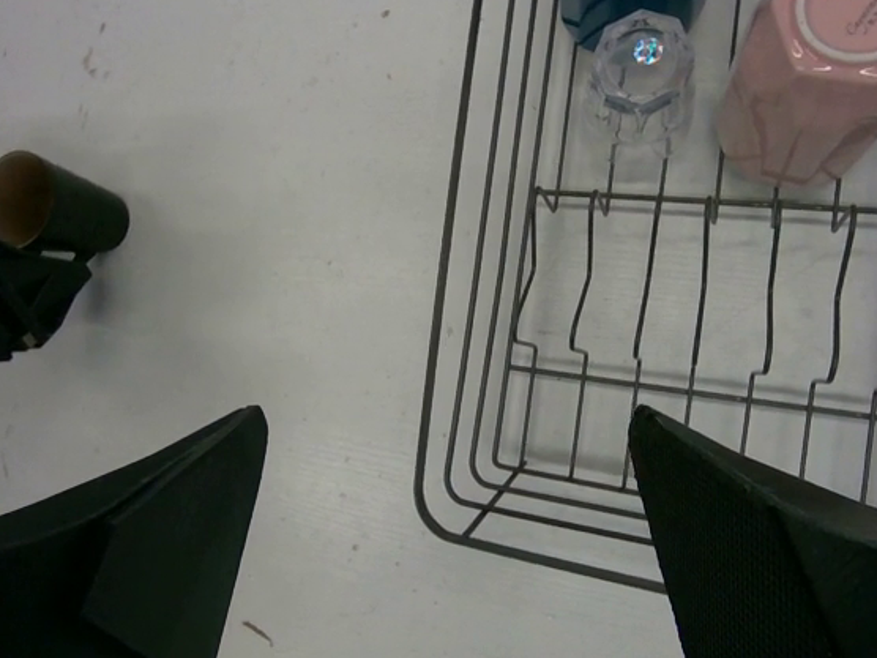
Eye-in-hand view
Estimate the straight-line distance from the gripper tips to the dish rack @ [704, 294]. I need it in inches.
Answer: The dish rack is 10.7 inches away.
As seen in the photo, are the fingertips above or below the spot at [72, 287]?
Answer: The fingertips appear below the spot at [72, 287] in the photo.
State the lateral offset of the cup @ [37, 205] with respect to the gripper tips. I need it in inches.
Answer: 12.1 inches left or so.
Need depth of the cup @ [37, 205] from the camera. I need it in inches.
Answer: It's roughly 18.1 inches from the lens.
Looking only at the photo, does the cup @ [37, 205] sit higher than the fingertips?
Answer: Yes.
